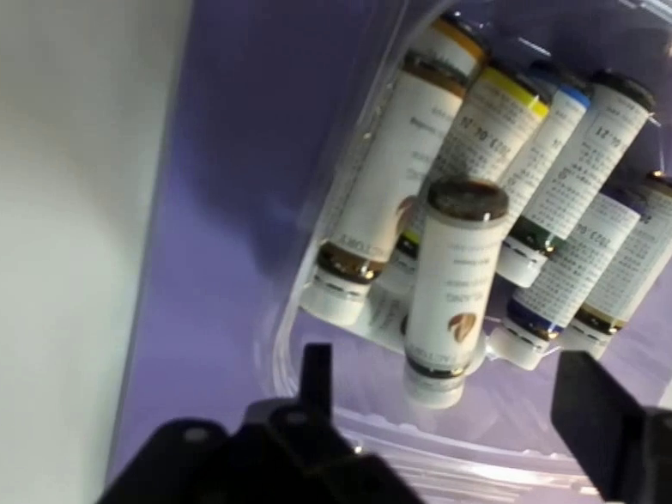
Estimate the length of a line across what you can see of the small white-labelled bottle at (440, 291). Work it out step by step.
Physical size ≈ 2.4 cm
Edge pixels: (415, 288), (488, 299)
Size in the image = √((488 - 415)² + (299 - 288)²) = 74 px
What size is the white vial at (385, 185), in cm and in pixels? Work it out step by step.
Physical size ≈ 7.8 cm
Edge pixels: (323, 320), (440, 66)
Size in the image = √((440 - 323)² + (320 - 66)²) = 280 px
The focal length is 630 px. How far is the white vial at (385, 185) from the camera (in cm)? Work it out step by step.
Distance from the camera = focal length × physical size / size in the image = 630 × 7.8 / 280 = 17.6 cm
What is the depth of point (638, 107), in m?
0.214
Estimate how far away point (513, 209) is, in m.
0.219
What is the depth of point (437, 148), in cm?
17.9
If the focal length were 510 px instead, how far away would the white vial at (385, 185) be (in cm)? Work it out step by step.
Distance from the camera = focal length × physical size / size in the image = 510 × 7.8 / 280 = 14.2 cm
